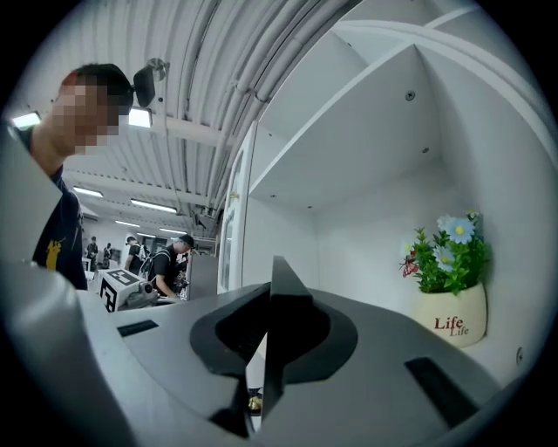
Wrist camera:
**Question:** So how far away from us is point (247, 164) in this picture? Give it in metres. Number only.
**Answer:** 0.36

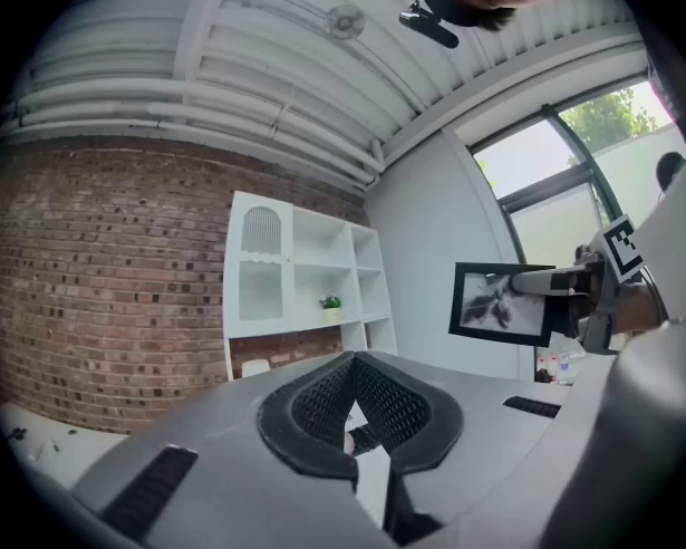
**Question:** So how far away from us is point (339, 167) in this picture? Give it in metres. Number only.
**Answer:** 1.32

